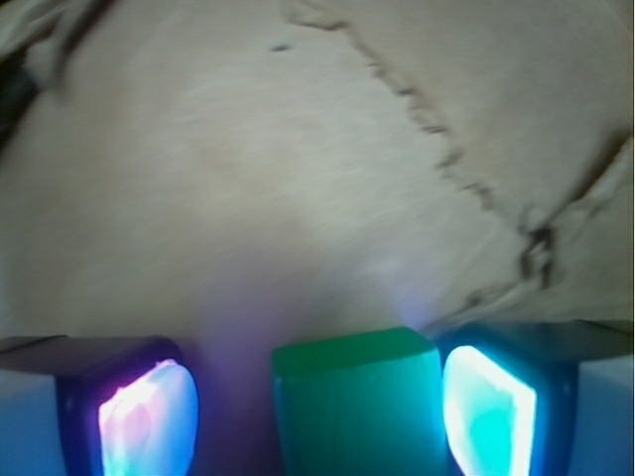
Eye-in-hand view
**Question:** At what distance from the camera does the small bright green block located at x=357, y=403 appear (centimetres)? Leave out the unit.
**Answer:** 5.8

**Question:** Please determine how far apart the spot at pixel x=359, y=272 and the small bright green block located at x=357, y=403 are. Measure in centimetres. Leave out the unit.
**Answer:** 2.5

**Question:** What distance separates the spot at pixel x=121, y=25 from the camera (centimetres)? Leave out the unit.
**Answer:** 6.6

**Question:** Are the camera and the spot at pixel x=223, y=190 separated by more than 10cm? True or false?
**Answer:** false

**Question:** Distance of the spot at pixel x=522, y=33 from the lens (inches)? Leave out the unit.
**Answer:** 2.6

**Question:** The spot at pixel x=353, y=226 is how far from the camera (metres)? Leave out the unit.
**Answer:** 0.068

